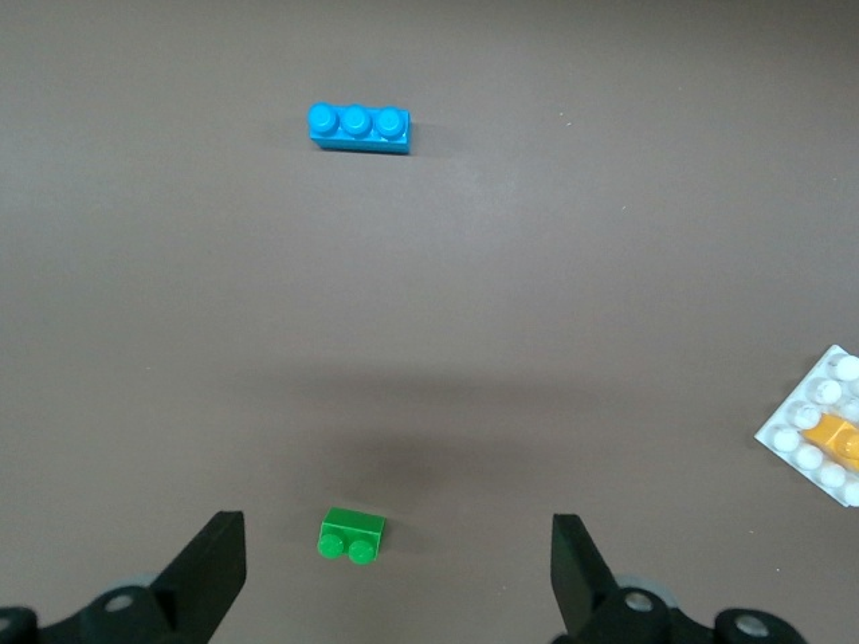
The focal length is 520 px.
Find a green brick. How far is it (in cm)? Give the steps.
Position in the image: (350, 533)
Edge pixels: (320, 529), (379, 542)
Apparent size = sqrt((379 - 320)**2 + (542 - 529)**2) = 60 px
Real size ~ 6.3 cm
Distance from the camera = focal length * real size / apparent size = 520 * 6.3 / 60 = 54.6 cm
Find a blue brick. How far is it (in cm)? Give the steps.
Position in the image: (356, 128)
Edge pixels: (310, 125), (410, 131)
Apparent size = sqrt((410 - 310)**2 + (131 - 125)**2) = 100 px
Real size ~ 9.5 cm
Distance from the camera = focal length * real size / apparent size = 520 * 9.5 / 100 = 49.4 cm
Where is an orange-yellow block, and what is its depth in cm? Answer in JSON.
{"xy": [836, 436], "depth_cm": 51.4}
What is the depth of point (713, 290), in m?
0.536
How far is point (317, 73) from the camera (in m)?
0.525
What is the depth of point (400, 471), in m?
0.569
